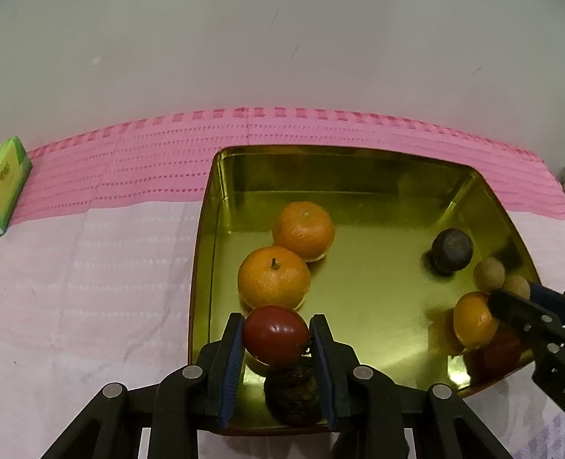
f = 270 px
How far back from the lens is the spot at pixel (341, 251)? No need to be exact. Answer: 8 inches or so.
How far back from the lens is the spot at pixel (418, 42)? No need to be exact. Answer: 10 inches or so.
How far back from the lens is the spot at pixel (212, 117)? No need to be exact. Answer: 12 inches or so.
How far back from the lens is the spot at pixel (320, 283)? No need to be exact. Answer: 7 inches or so.
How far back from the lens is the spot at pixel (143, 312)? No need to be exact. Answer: 6 inches or so.
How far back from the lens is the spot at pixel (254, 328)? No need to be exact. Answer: 4 inches or so.
